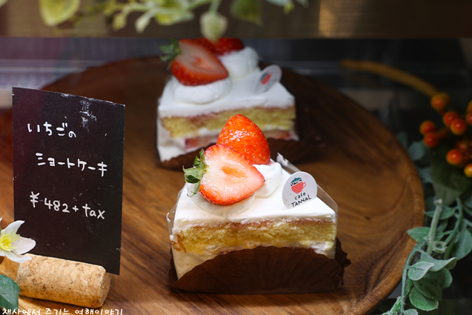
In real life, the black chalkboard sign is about 0.079 m long.
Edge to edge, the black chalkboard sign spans 0.050 m.
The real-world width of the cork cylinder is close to 0.020 m.
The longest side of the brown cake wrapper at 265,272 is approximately 0.091 m.
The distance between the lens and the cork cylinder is 0.400 m.
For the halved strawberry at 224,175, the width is 0.029 m.
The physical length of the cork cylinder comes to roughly 0.045 m.
